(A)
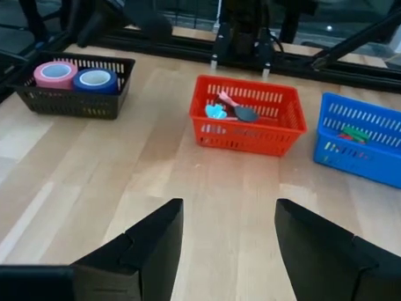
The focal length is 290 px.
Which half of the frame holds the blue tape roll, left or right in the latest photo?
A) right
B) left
B
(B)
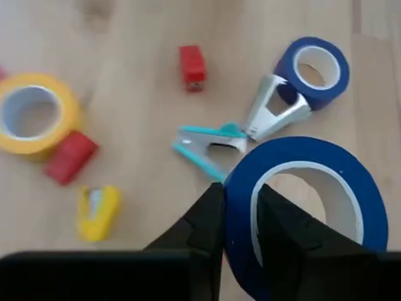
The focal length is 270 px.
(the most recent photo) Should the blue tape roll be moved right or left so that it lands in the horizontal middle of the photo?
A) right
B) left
B
